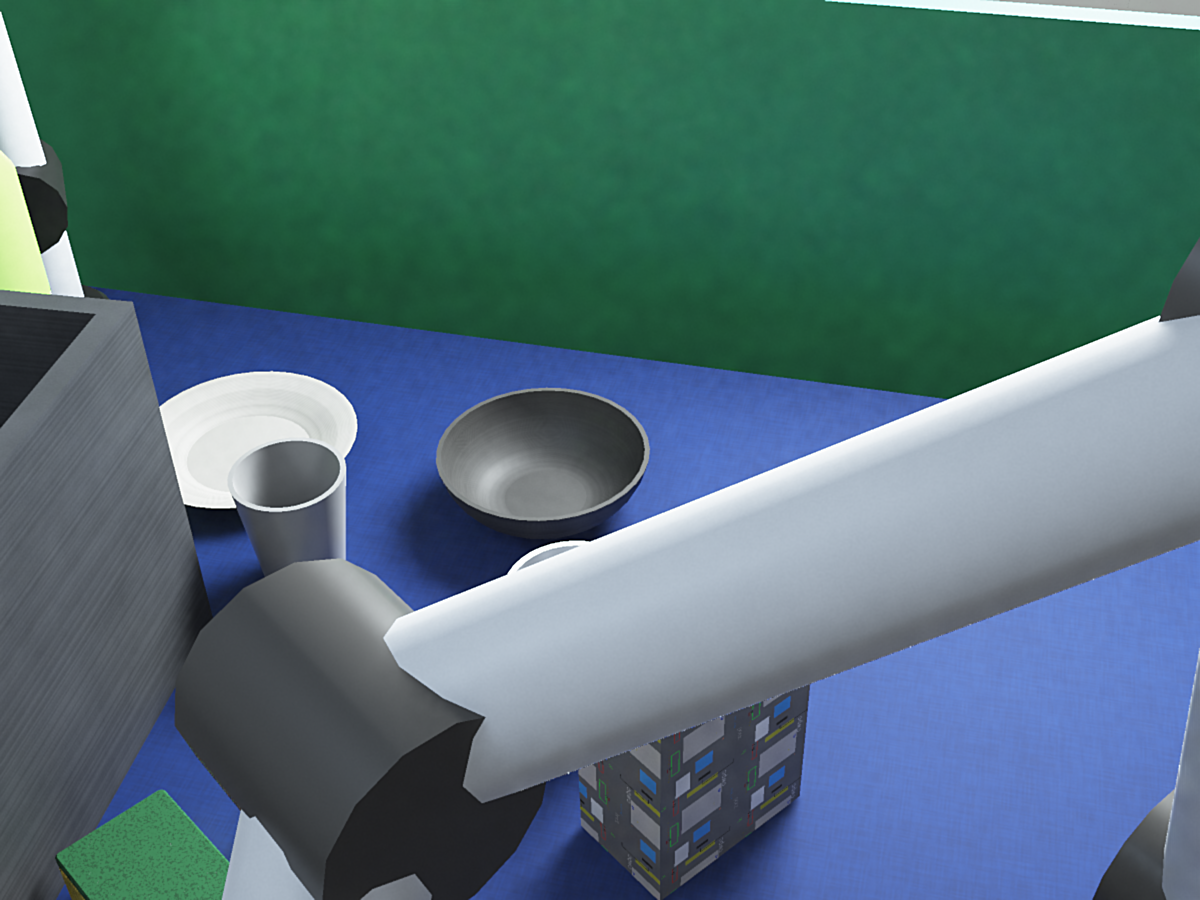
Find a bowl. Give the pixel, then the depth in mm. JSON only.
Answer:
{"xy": [543, 461], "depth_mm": 981}

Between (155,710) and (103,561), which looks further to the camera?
(155,710)

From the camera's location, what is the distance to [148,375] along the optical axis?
2.516 ft

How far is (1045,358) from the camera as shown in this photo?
1.097 metres

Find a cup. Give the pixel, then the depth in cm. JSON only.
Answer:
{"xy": [290, 485], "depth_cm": 89.8}

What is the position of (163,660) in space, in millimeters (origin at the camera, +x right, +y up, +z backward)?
(-238, -115, -819)

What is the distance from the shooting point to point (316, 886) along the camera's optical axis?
35.4 centimetres

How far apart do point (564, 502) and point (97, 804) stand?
33.3 cm

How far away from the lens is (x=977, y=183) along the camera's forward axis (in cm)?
102.7

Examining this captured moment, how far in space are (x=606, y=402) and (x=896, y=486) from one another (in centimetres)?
62.7

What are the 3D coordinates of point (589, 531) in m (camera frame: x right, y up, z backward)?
(-0.007, -0.051, -0.933)

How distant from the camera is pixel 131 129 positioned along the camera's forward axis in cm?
118.3

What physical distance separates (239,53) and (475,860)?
86.2 centimetres

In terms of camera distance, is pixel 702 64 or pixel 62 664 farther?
pixel 702 64

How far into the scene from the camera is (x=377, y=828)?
1.163 feet

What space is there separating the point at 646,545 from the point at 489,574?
54.8cm

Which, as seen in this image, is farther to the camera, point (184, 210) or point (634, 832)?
point (184, 210)

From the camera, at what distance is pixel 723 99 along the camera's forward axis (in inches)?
40.85

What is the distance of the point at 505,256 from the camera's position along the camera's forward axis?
1165 mm
